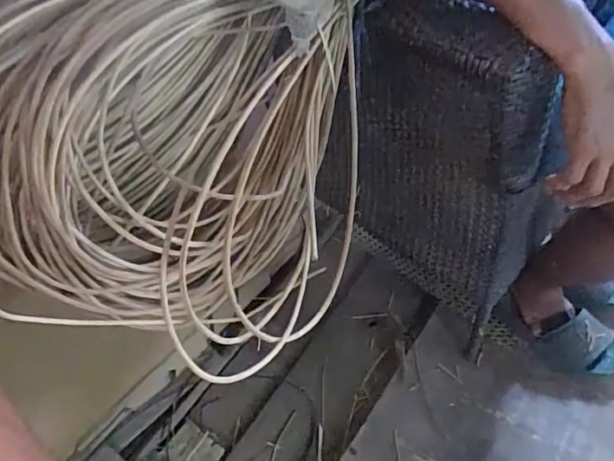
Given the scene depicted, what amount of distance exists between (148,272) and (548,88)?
0.39m

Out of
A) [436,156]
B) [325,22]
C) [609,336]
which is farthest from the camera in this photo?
[609,336]

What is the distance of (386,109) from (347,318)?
1.613 ft

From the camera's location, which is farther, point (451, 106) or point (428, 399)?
point (428, 399)

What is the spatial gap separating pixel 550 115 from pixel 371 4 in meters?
0.21

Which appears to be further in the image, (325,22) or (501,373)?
(501,373)

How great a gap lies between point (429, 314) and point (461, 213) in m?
0.35

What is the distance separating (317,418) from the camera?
0.92m

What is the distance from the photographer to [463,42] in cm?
48.6

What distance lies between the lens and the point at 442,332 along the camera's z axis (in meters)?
0.99

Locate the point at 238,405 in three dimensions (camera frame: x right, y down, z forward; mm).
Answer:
(-126, 324, 960)

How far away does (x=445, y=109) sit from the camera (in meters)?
0.60

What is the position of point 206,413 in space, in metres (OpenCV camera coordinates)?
(-0.184, 0.337, 0.956)

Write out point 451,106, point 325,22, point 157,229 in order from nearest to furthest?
point 157,229
point 325,22
point 451,106

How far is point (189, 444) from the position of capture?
0.91 meters

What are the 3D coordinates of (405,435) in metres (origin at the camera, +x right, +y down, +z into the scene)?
(0.166, 0.345, 0.874)

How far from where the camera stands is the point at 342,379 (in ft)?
3.12

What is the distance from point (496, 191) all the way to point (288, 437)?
0.55 m

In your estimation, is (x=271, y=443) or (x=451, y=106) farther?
(x=271, y=443)

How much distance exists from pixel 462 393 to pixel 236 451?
0.41 m

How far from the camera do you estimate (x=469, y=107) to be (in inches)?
22.57

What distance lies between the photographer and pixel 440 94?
0.59m

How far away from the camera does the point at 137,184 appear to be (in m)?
0.48
